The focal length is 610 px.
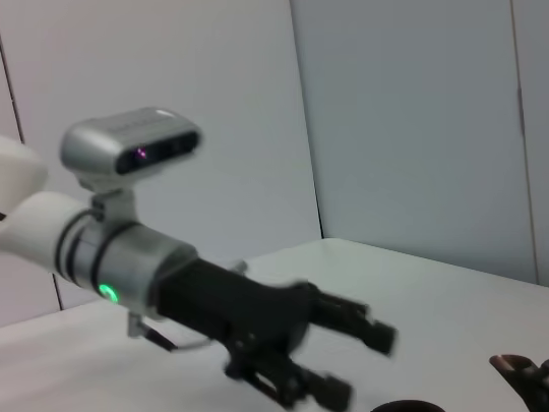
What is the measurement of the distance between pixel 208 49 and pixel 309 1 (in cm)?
15.9

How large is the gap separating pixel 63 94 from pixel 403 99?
0.423 meters

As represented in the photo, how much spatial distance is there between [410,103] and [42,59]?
0.453m

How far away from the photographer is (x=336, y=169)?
921mm

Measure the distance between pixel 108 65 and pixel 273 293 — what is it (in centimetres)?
53.7

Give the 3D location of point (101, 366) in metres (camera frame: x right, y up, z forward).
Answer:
(-0.165, -0.154, 0.599)

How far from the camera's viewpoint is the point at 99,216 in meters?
0.402

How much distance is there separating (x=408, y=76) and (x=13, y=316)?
22.48 inches

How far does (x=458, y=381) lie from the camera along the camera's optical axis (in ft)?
1.504

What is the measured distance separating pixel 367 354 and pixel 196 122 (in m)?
0.459

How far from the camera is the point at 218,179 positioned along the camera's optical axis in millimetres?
892

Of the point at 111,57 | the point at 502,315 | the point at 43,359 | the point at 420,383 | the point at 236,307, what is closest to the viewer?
the point at 236,307

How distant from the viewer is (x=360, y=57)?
813 millimetres

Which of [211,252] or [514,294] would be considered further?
[211,252]

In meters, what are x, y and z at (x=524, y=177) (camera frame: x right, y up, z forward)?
(0.260, 0.030, 0.635)

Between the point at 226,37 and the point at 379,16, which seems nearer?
the point at 379,16

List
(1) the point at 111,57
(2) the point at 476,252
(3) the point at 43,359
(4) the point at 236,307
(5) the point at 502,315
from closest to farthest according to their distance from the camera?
(4) the point at 236,307
(5) the point at 502,315
(3) the point at 43,359
(2) the point at 476,252
(1) the point at 111,57

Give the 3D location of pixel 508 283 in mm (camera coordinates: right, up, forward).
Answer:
(250, -83, 652)

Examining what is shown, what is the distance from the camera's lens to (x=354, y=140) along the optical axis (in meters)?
0.865

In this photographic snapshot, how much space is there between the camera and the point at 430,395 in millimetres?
446

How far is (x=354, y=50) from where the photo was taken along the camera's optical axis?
820 mm

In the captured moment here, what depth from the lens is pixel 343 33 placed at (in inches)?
32.77

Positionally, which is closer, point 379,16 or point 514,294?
point 514,294
